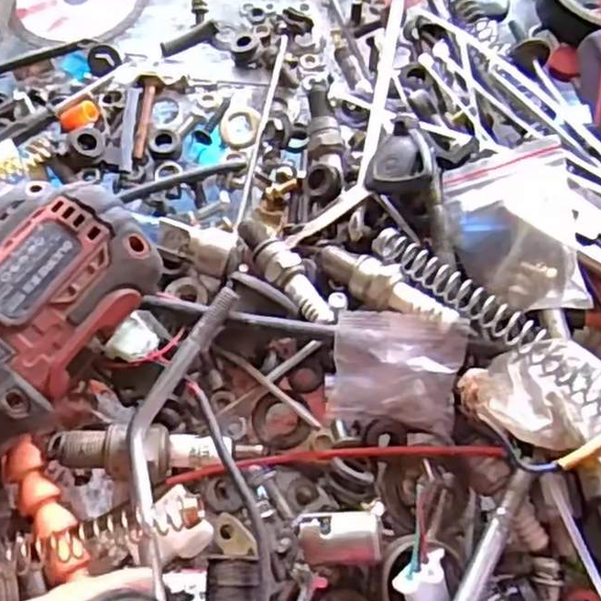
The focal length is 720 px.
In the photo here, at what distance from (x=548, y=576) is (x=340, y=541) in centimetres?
7.1

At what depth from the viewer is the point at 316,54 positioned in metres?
0.36

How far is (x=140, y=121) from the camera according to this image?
13.31 inches

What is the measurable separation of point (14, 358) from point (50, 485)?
59 millimetres

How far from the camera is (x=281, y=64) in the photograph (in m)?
0.35

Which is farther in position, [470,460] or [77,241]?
[470,460]

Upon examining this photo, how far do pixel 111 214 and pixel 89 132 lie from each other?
0.10 meters

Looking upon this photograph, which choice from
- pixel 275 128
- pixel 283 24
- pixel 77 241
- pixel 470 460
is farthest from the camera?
pixel 283 24

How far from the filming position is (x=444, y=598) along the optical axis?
25.1cm

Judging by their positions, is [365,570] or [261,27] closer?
[365,570]

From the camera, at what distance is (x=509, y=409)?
24.4 cm

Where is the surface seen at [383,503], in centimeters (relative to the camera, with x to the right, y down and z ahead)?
(3.0, 7.3, 27.0)

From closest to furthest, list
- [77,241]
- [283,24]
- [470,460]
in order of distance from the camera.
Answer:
[77,241]
[470,460]
[283,24]

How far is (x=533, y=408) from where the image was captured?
247 mm

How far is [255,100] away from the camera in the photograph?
0.35 metres

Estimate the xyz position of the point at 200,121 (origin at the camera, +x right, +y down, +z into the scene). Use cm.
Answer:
(-4.9, -8.7, 34.0)

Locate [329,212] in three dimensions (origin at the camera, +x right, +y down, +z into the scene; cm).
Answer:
(1.2, -3.8, 30.3)

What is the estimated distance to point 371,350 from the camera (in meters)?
0.26

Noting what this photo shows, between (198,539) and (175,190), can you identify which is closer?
(198,539)

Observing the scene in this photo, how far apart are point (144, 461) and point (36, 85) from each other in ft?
0.66

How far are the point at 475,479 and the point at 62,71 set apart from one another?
0.27 meters

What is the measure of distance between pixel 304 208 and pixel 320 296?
5.2 cm

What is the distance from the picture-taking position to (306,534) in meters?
0.25
